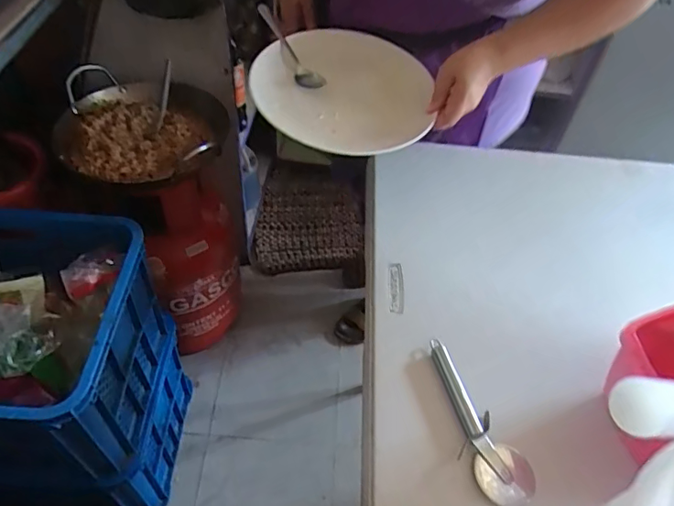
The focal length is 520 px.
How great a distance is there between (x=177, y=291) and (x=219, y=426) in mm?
382

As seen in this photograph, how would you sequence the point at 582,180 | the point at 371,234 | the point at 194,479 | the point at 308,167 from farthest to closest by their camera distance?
1. the point at 308,167
2. the point at 194,479
3. the point at 582,180
4. the point at 371,234

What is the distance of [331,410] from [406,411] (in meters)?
0.80

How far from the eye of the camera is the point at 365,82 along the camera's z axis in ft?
2.42

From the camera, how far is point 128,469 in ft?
3.05

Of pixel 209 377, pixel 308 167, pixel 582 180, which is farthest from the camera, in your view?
pixel 308 167

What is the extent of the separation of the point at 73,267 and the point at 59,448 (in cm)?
28.0

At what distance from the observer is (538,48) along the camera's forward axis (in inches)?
27.94

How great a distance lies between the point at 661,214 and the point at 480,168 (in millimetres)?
305

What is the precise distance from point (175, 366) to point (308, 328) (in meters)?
0.42

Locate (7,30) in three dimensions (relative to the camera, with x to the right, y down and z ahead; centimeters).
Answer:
(-47.4, -31.9, 75.2)

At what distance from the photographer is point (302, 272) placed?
65.31 inches

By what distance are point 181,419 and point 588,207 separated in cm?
104.0

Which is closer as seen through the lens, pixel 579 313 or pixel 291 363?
pixel 579 313

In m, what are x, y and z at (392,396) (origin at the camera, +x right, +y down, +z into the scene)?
(0.062, 0.161, 0.586)

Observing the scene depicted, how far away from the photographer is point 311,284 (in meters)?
1.62

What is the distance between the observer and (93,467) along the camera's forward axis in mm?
848

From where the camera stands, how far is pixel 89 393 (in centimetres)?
72.7

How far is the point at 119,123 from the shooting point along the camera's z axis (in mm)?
1064

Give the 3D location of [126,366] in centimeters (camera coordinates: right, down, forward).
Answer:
(-35.2, 18.9, 87.6)

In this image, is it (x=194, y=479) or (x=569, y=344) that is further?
(x=194, y=479)

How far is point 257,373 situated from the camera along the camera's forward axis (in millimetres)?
1410

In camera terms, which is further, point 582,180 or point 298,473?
point 298,473
